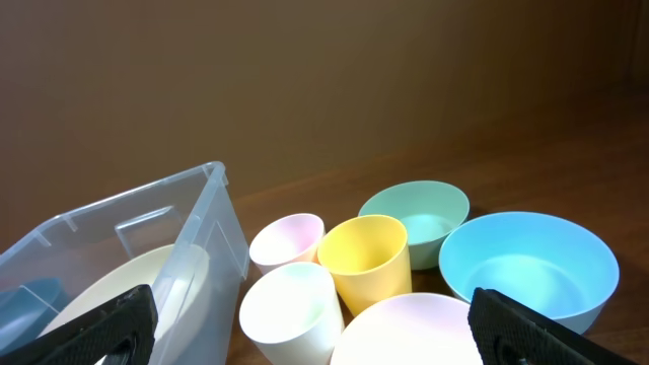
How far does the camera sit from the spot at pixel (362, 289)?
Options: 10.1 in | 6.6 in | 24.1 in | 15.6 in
10.1 in

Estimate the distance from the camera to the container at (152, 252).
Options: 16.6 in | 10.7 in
16.6 in

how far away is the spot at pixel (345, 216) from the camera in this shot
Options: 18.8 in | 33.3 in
18.8 in

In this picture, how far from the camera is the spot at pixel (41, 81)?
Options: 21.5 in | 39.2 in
21.5 in

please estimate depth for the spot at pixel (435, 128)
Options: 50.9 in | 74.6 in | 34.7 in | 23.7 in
23.7 in

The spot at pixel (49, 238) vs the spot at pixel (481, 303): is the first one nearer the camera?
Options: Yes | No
No

